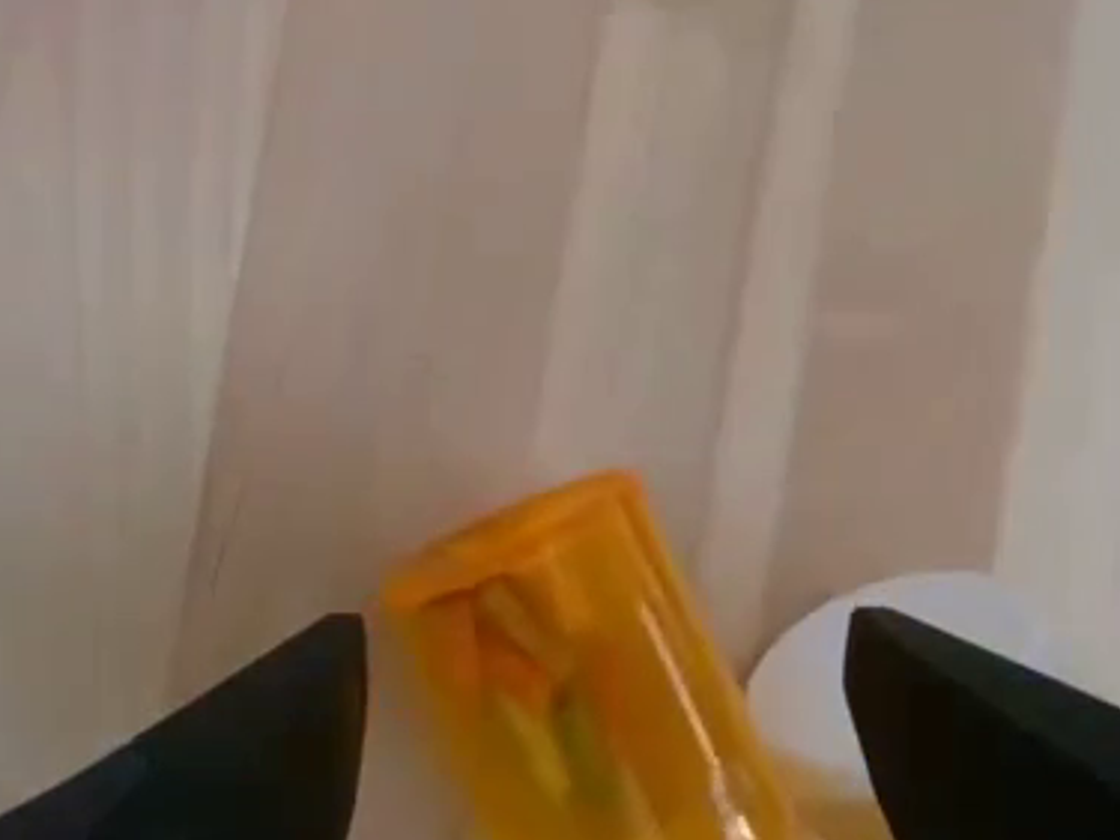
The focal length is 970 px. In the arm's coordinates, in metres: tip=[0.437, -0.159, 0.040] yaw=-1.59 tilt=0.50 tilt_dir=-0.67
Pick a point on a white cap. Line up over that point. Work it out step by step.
White cap: pixel (813, 692)
Where the gripper would land: (575, 656)
Offset right in the picture: about 0.051 m
Offset up in the picture: about -0.010 m
Picture right, in the arm's axes = (cos(yaw), sin(yaw)) = (cos(-1.59), sin(-1.59)) = (-0.019, -1.000)
Picture up, in the arm's axes = (-sin(yaw), cos(yaw)) = (1.000, -0.019)
Move = offset right * picture right + offset up * picture up = 0.051 * (-0.019, -1.000) + (-0.010) * (1.000, -0.019) = (-0.011, -0.051) m
New position = tip + move = (0.437, -0.159) + (-0.011, -0.051) = (0.426, -0.210) m
Distance to move = sqrt((-0.011)^2 + (-0.051)^2) = 0.052 m
Lined up before moving (within 0.02 m)? 0.052 >= 0.02, so no
